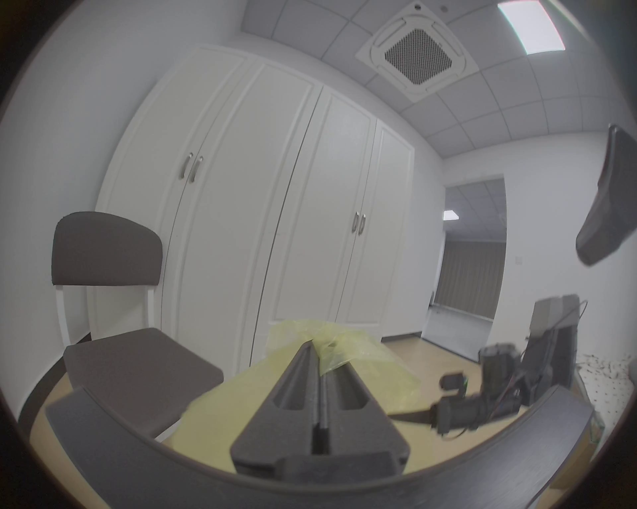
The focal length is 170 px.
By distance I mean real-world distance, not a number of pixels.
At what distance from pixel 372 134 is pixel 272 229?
0.83 metres

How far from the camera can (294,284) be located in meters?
0.75

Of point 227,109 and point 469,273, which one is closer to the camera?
point 227,109

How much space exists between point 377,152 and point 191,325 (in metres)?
1.29

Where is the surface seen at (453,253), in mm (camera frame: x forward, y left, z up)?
(5712, -5313, 91)

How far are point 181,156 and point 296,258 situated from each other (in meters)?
0.64

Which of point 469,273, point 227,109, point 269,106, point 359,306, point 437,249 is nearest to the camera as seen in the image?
point 227,109

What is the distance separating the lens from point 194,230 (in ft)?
1.83

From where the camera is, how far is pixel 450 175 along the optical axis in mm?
2144

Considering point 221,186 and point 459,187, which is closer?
point 221,186

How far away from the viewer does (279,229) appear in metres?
0.70

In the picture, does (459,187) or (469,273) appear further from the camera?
(469,273)

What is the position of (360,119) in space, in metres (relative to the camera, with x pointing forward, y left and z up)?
(0.837, -0.251, 0.801)

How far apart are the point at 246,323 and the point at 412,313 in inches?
86.21

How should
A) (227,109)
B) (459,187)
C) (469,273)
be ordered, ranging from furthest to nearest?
(469,273), (459,187), (227,109)

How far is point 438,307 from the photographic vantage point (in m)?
5.64

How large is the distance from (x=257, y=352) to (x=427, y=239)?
2.33 meters

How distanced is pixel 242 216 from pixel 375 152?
82.0 cm

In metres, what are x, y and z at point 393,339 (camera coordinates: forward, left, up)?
(1.966, -0.968, -1.082)

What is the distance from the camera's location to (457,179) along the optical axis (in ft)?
6.71

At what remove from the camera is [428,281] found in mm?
2188

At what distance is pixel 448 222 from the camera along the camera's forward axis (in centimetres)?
461.9

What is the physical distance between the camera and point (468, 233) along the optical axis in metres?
4.79
